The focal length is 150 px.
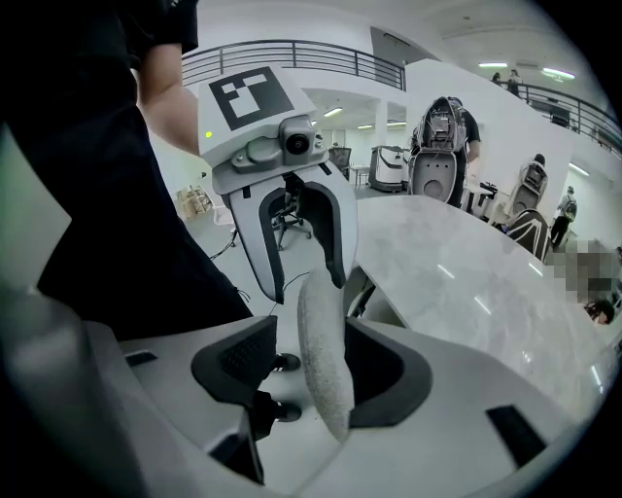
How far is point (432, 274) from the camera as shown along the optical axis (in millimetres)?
238

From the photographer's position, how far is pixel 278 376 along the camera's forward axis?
738 mm

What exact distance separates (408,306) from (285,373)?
3.145 feet

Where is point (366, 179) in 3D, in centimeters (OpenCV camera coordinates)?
(161.8, -196.7, 390.8)

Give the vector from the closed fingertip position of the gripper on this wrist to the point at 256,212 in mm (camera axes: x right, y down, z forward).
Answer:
(-38, -81, 7)

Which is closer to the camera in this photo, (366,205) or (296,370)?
(366,205)

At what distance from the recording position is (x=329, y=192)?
0.396 feet

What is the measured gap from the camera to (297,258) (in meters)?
1.490

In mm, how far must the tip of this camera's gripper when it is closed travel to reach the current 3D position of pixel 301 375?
985

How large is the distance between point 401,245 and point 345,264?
276mm

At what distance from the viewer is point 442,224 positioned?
40.1cm

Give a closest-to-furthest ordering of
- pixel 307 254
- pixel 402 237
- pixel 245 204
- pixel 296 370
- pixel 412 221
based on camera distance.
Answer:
pixel 245 204 → pixel 402 237 → pixel 412 221 → pixel 296 370 → pixel 307 254

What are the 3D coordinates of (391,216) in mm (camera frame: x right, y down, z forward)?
(270, -103, 455)

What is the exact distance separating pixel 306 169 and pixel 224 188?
0.239 ft

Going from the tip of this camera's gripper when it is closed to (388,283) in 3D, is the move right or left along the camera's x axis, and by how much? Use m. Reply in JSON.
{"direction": "right", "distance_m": 0.141}

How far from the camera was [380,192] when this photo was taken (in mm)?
3309

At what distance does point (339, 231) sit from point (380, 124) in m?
4.745

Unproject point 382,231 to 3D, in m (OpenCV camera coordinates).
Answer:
(0.194, -0.041, 0.377)

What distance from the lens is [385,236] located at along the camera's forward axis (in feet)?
1.171

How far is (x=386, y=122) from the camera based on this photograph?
294.2cm

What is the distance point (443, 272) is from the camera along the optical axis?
237 mm

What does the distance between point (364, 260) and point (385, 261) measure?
0.043 m

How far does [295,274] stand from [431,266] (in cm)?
115.8

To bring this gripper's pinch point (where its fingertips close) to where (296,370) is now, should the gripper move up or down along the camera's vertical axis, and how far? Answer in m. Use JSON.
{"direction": "down", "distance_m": 0.730}

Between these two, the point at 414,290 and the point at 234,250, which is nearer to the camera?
the point at 414,290

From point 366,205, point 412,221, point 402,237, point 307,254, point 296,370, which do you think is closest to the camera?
point 402,237
